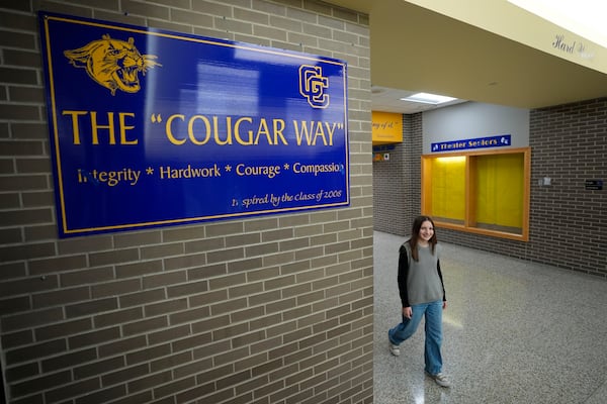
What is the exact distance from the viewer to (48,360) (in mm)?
1498

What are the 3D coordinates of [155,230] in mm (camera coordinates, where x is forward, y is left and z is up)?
(1694, 814, -158)

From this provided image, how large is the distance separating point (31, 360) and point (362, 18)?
9.59 ft

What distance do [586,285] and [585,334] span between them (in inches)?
85.4

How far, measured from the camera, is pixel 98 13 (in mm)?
1530

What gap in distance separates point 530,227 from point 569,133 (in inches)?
79.4

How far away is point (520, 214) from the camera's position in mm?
7160

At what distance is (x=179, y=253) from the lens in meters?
1.76

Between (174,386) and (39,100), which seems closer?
(39,100)

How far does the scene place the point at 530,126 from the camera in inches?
258

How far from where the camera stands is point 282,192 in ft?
6.75

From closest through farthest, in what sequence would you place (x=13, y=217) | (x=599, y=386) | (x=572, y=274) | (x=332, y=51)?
(x=13, y=217), (x=332, y=51), (x=599, y=386), (x=572, y=274)

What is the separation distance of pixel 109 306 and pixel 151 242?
38 centimetres

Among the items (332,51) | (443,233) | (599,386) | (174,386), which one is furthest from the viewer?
(443,233)

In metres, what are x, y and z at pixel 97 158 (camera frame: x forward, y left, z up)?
(1.55, 1.03, 0.22)

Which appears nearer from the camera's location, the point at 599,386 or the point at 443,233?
the point at 599,386

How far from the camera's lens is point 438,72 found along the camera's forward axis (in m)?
4.10

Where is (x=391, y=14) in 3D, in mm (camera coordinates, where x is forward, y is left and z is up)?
(2451, -695, 1491)

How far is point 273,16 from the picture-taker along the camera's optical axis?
199 cm

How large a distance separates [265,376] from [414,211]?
8164mm

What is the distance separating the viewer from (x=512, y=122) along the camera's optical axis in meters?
6.84

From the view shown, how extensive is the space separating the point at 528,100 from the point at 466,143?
1.97 metres

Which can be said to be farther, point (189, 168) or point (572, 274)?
point (572, 274)
